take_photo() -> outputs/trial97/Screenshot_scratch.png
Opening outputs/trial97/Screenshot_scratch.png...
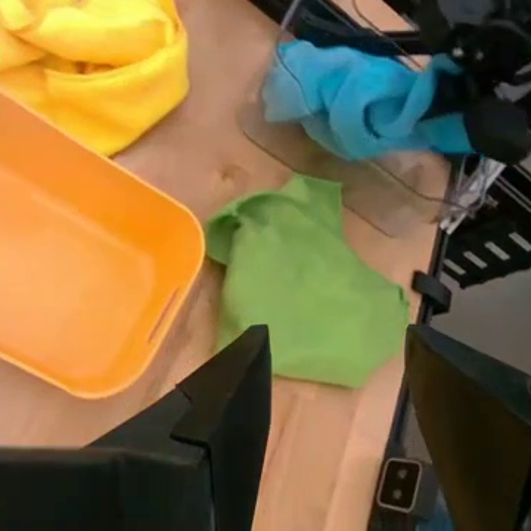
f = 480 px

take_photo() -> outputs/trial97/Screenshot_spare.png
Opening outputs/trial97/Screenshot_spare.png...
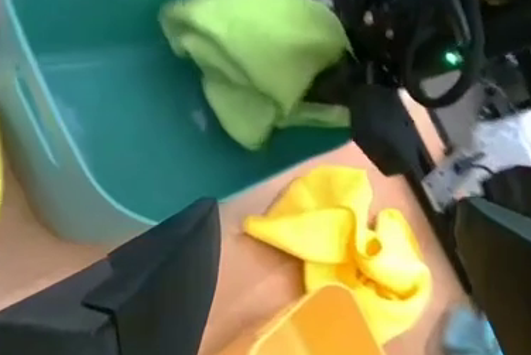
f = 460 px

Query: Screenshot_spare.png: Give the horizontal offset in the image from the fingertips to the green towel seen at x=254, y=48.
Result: 1.7 inches to the left.
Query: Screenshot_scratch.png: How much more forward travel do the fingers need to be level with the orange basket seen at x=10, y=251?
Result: 9.2 inches.
